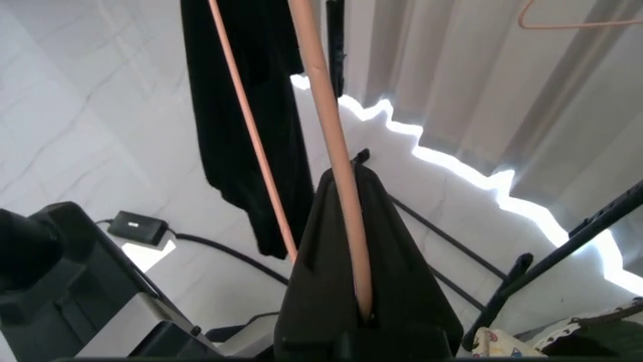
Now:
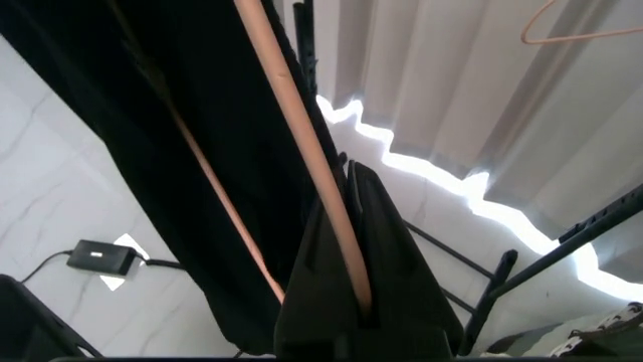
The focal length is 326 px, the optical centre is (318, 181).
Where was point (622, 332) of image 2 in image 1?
[621, 320]
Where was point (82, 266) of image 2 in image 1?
[120, 234]
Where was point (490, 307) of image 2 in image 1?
[501, 306]
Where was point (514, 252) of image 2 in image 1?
[530, 256]
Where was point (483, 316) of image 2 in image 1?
[493, 314]
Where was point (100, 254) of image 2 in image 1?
[137, 225]
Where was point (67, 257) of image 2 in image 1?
[108, 225]
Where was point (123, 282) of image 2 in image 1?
[153, 251]
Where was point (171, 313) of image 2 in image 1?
[194, 283]
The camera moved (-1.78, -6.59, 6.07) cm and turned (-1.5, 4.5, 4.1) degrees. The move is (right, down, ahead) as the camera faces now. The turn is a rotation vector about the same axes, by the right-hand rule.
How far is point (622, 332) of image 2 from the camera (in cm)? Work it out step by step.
Same point in image 1: (621, 320)
Lens distortion: too large to triangulate
Depth by eye ≈ 54.0 cm
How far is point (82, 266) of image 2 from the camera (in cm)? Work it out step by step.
Same point in image 1: (120, 234)
Lens distortion: small
Without the rotation = (120, 234) rotated by (1.5, -4.5, -4.1) degrees = (88, 243)
Shift in y = 243 - 266 = -23 px
Pixels from centre = 243 - 181 = 62 px
Depth = (focal length · move down - pixels from centre · move ahead) / shift = (326 · (-6.59) - 62 · 6.07) / (-23) = (-2148.34 - 376.34) / (-23) = -2524.68 / (-23) = 109.8 cm
